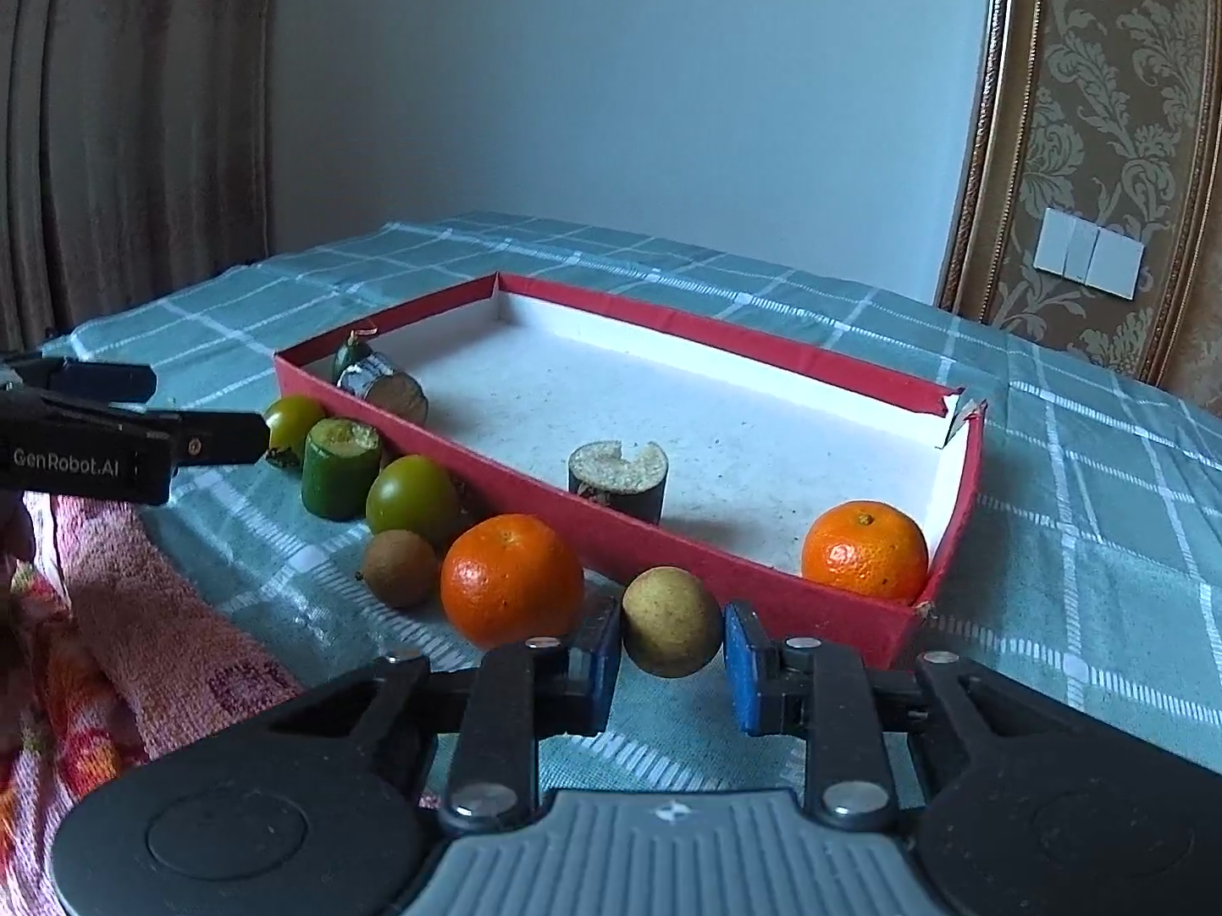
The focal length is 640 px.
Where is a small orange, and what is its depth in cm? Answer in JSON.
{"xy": [865, 550], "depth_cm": 19.1}
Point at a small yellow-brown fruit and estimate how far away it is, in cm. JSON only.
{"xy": [671, 620], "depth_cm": 12.5}
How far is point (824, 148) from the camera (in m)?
0.782
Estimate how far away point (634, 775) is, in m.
0.150
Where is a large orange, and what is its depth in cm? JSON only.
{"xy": [513, 580], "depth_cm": 17.0}
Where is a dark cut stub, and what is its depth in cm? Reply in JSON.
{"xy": [616, 478], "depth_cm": 21.1}
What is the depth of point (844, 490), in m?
0.279
